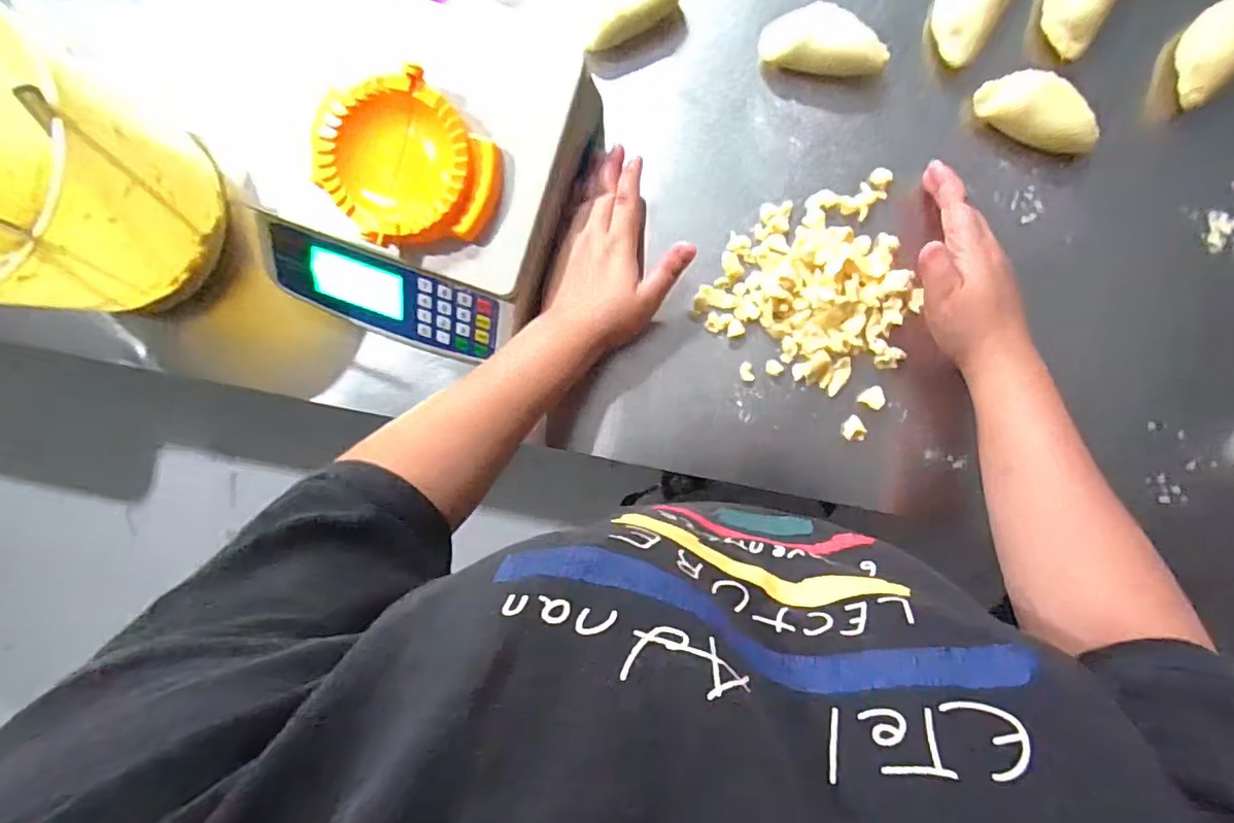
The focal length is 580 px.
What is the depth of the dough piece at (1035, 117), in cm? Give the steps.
Opposite edges: (981, 85), (1096, 142)
Real size ≈ 9.3 cm
Size in pixels = √((1096 - 981)² + (142 - 85)²) = 128 px
Depth = focal length · real size / size in pixels = 580 · 9.3 / 128 = 42.1 cm
